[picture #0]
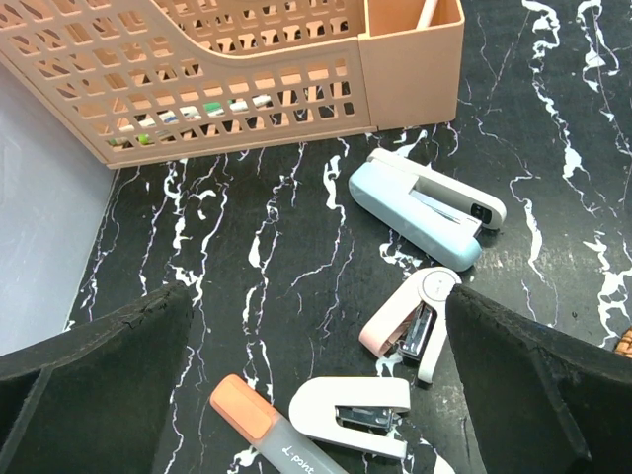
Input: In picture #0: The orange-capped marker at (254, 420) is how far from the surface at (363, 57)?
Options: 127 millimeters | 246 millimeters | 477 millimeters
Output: 246 millimeters
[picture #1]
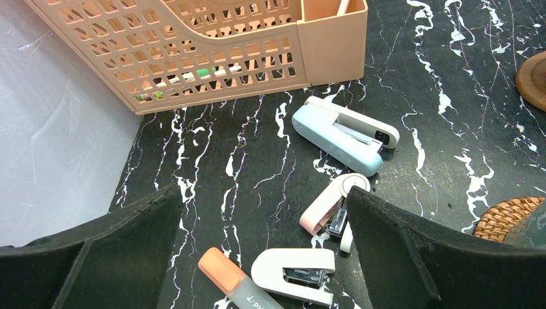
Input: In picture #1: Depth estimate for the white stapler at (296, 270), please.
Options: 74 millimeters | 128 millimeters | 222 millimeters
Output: 222 millimeters
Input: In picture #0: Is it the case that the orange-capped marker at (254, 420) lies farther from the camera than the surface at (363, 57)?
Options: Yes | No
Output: No
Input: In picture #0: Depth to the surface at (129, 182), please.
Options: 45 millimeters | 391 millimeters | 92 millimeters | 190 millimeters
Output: 391 millimeters
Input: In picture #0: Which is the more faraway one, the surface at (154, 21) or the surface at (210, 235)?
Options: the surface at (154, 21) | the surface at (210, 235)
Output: the surface at (210, 235)
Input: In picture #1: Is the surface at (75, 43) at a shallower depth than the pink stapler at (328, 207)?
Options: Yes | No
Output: No
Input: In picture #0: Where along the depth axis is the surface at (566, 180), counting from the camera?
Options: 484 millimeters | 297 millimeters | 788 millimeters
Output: 297 millimeters
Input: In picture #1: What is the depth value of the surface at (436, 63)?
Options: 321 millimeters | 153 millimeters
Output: 321 millimeters
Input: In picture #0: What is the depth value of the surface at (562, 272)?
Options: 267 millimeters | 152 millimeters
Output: 267 millimeters
